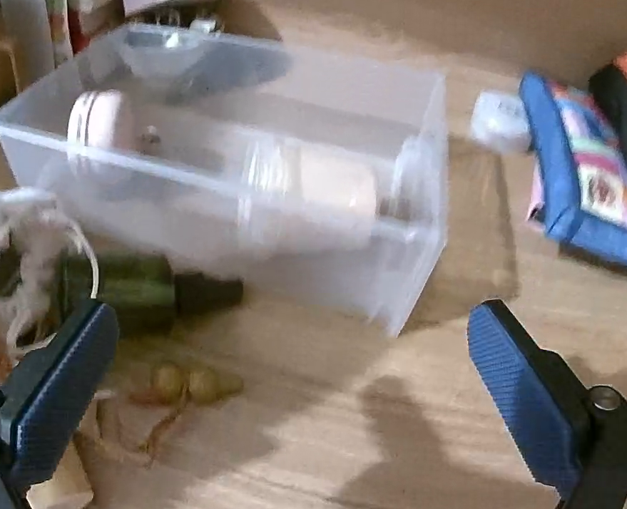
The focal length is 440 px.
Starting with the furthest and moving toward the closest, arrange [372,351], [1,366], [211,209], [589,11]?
[589,11] > [372,351] > [211,209] > [1,366]

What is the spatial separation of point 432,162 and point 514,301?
10.5 centimetres

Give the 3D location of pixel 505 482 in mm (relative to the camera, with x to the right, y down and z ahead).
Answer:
(91, 112, 177)

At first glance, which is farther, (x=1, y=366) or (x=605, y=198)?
(x=605, y=198)

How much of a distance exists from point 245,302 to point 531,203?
0.217 metres

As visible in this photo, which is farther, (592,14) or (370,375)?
(592,14)

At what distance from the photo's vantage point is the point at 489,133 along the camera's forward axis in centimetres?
35.0

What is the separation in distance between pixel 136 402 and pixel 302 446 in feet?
0.255

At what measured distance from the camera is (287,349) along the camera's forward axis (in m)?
0.217

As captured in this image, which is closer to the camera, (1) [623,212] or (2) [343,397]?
(2) [343,397]

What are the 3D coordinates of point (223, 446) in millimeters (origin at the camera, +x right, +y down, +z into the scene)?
(-38, 86, 180)

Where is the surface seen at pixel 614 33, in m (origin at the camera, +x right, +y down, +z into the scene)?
(0.278, -0.184, 0.292)

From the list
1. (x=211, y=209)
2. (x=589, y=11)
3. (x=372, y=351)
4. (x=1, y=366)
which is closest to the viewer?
(x=1, y=366)

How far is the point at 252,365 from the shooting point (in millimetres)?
209

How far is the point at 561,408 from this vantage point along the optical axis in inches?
2.78

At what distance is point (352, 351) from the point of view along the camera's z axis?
0.221 m

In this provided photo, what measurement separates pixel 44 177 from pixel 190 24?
7.94 inches

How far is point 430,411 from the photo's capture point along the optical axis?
0.202m

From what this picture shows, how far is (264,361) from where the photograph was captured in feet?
0.695

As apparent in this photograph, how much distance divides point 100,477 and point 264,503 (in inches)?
2.80

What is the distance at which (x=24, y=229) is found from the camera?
0.152m

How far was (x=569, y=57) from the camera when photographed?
12.75 inches

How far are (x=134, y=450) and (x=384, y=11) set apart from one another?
37.5 centimetres
